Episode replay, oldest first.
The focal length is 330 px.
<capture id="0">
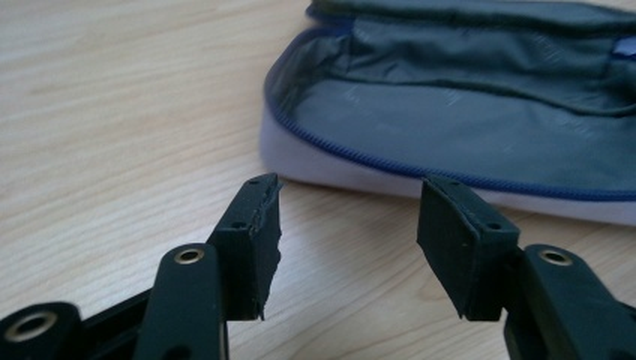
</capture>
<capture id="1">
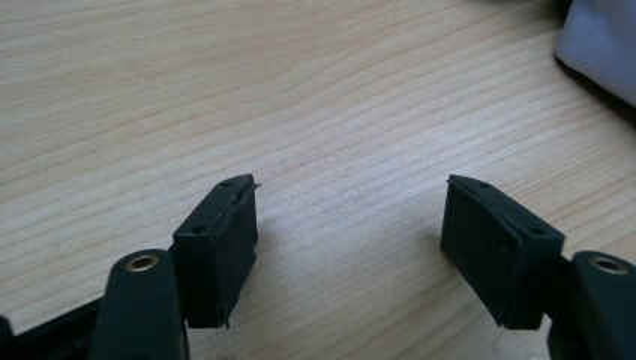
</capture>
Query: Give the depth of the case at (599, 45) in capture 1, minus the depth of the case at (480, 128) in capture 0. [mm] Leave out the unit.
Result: -55
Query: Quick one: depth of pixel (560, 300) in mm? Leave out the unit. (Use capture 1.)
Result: 63
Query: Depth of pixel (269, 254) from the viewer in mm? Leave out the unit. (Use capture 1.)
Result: 106
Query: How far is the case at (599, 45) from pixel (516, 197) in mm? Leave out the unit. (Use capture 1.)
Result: 76
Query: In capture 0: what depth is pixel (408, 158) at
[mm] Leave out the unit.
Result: 175
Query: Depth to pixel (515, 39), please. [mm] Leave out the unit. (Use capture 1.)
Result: 158
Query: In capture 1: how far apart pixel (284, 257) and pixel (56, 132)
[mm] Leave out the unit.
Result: 108
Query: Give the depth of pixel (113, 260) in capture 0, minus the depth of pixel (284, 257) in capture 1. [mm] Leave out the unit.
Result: 45
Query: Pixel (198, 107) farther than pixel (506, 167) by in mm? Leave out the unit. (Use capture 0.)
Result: 41
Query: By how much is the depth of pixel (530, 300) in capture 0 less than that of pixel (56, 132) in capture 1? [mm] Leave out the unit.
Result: 69
